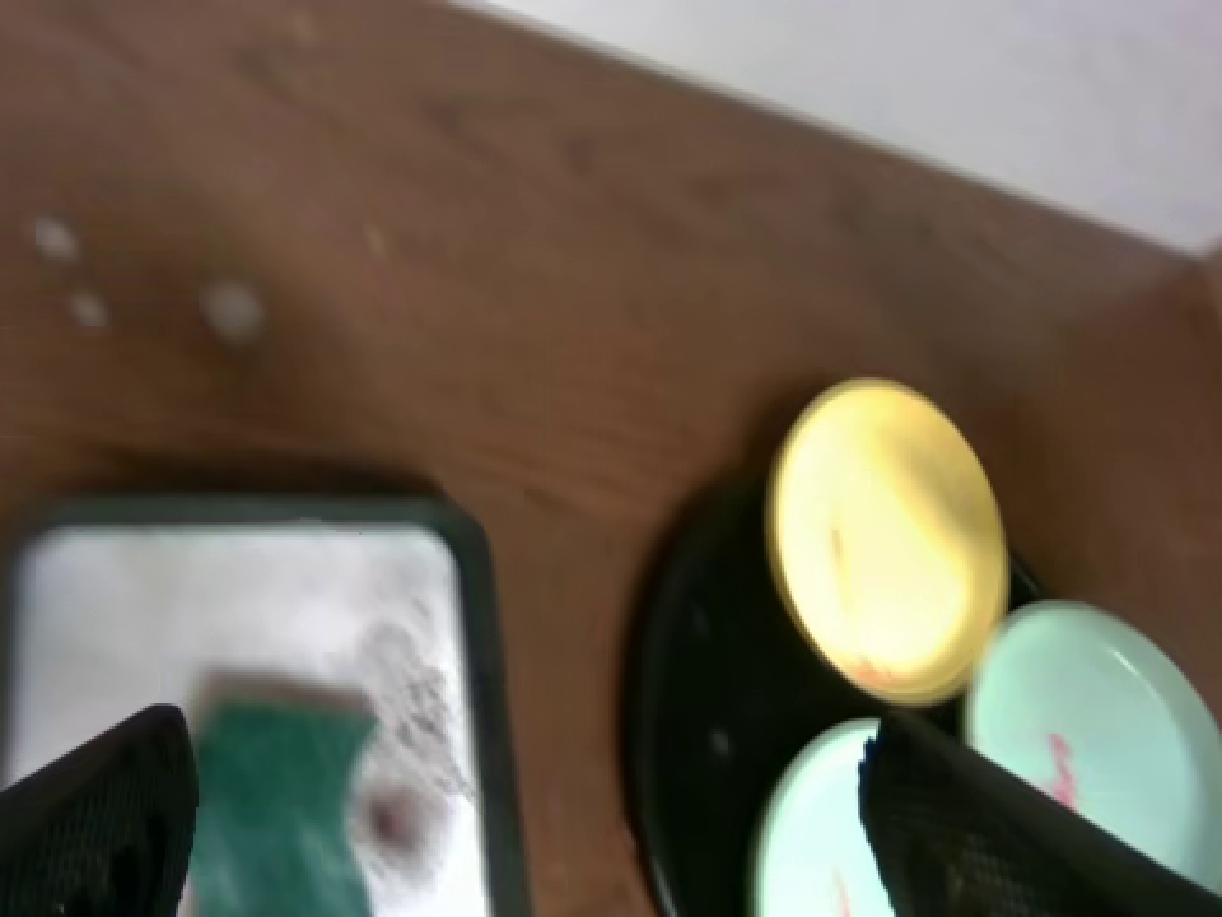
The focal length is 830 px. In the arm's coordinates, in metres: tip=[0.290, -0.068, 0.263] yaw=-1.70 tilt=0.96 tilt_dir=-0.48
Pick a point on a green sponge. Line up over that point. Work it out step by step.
Green sponge: pixel (273, 862)
Going straight down, the gripper lands at: (226, 803)
Gap right in the image ≈ 0.019 m
Gap up in the image ≈ -0.020 m
Image right, in the arm's axes = (cos(yaw), sin(yaw)) = (cos(-1.70), sin(-1.70)) = (-0.129, -0.992)
Image up, in the arm's axes = (-sin(yaw), cos(yaw)) = (0.992, -0.129)
Move = gap right · image right + gap up · image up = 0.019 · (-0.129, -0.992) + (-0.020) · (0.992, -0.129) = (-0.022, -0.016) m
New position = tip + move = (0.290, -0.068) + (-0.022, -0.016) = (0.268, -0.084) m
Length of the move = √((-0.022)² + (-0.016)²) = 0.027 m
Lined up before moving (within 0.02 m)? 0.027 ≥ 0.02, so no
